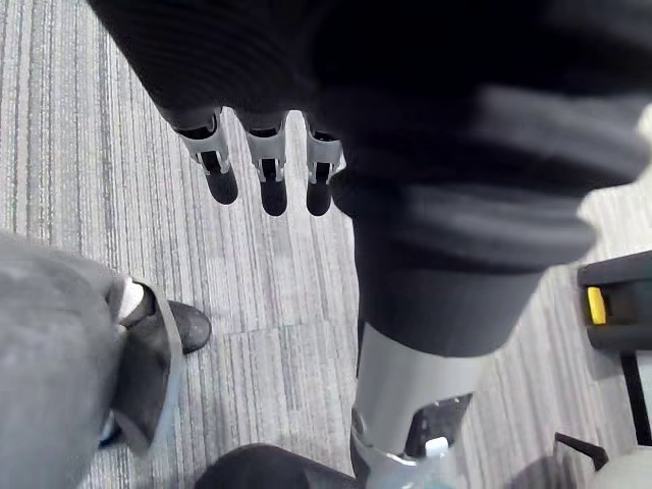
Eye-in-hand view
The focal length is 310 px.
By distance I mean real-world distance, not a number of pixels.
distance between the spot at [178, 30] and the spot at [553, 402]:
1130 mm
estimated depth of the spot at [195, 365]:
406 mm
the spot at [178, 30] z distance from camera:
52 mm
